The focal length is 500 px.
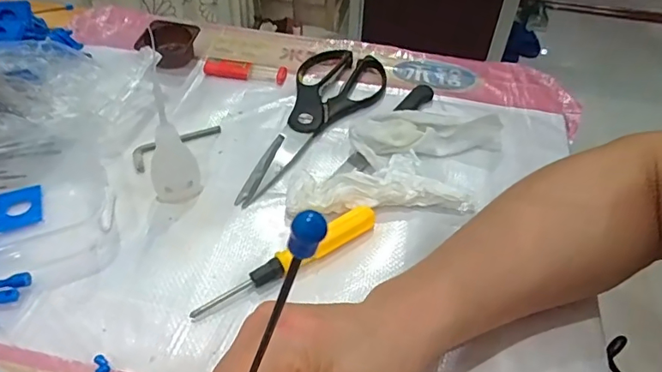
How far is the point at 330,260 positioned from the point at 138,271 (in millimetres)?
134

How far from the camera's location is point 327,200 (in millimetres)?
375

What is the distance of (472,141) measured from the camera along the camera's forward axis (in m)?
0.442

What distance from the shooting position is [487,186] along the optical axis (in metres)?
0.414

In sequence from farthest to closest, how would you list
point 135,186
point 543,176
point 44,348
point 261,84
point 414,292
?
point 261,84 → point 135,186 → point 543,176 → point 44,348 → point 414,292

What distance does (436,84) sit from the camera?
1.688 ft

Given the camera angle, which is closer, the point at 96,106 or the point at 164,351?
the point at 164,351

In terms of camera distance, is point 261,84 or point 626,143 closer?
point 626,143

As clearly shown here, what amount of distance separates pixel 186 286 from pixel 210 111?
194mm

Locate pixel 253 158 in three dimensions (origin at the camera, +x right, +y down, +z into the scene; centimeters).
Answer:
(-6.8, -2.4, 43.5)

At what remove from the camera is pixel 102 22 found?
58.1cm

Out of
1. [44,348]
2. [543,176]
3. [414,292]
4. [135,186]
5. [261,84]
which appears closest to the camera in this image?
[414,292]

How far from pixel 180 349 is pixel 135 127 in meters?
0.227

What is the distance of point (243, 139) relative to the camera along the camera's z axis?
1.475 ft

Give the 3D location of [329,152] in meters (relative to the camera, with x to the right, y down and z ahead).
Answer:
(-0.001, -0.030, 0.446)

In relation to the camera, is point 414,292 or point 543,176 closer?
point 414,292

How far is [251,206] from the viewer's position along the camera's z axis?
0.388 meters

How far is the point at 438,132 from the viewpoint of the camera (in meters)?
0.441

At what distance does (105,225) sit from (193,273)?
3.30 inches

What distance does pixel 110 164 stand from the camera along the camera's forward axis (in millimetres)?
416

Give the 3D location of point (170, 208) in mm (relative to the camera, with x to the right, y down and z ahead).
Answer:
(-124, 17, 384)

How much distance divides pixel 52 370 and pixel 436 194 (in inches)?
11.06

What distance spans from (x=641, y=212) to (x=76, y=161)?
0.424 m
